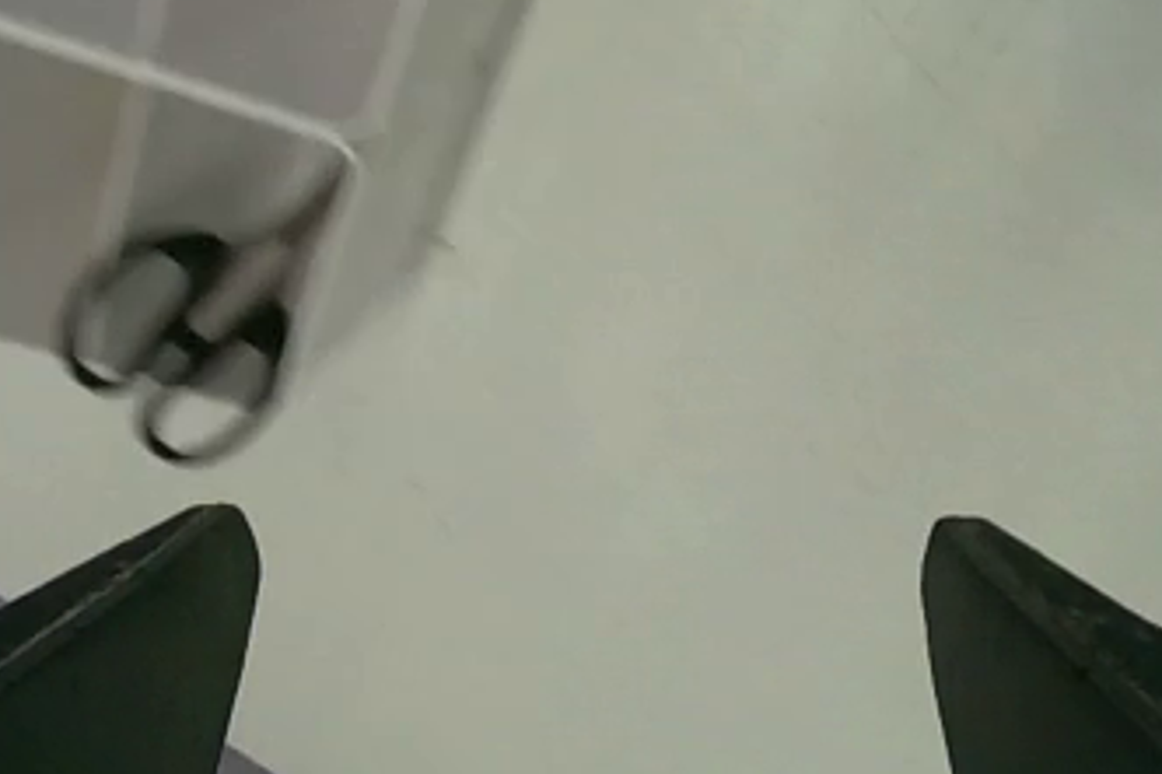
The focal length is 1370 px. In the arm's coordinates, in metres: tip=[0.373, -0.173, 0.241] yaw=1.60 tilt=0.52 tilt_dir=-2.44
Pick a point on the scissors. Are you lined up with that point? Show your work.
Scissors: at (187, 306)
Going straight down, the gripper lands at: (922, 54)
Gap right in the image ≈ -0.170 m
Gap up in the image ≈ -0.063 m
Image right, in the arm's axes = (cos(yaw), sin(yaw)) = (cos(1.60), sin(1.60)) = (-0.029, 1.000)
Image up, in the arm's axes = (-sin(yaw), cos(yaw)) = (-1.000, -0.029)
Move = gap right × image right + gap up × image up = -0.170 × (-0.029, 1.000) + (-0.063) × (-1.000, -0.029) = (0.068, -0.168) m
New position = tip + move = (0.373, -0.173) + (0.068, -0.168) = (0.441, -0.341) m
Distance to move = √(0.068² + (-0.168)²) = 0.181 m
Lined up (within 0.02 m)? 0.181 ≥ 0.02, so no
